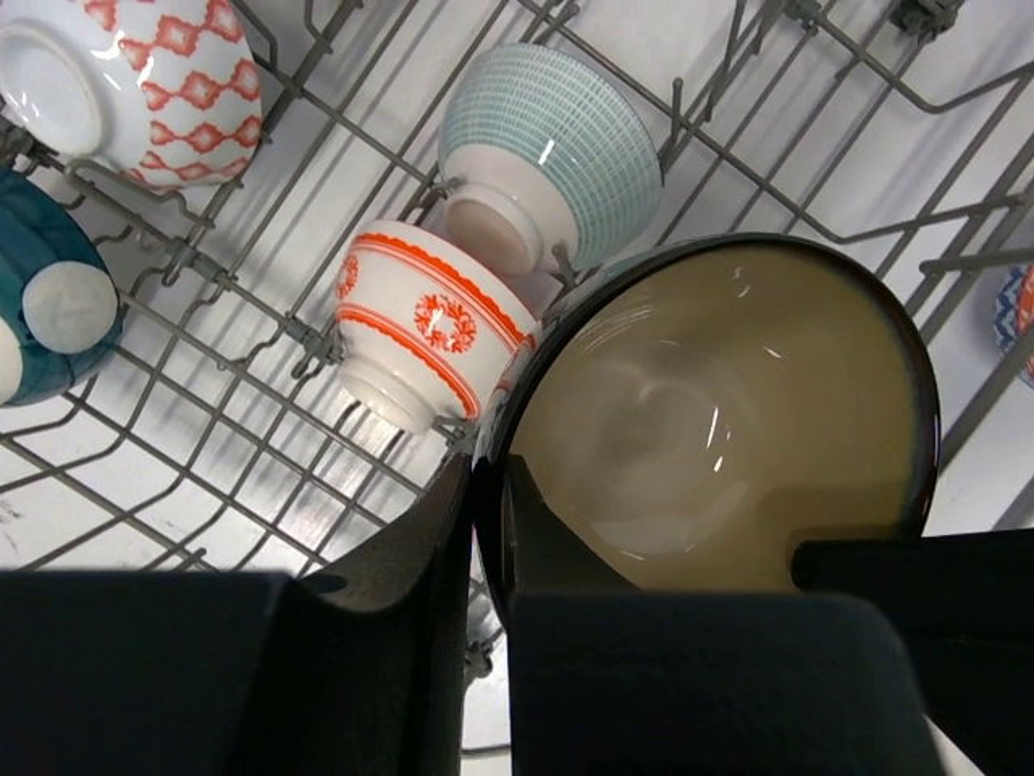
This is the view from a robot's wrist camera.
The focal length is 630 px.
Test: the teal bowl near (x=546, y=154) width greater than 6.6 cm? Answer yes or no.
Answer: yes
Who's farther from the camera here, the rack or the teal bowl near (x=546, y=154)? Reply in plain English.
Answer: The farther one is the rack.
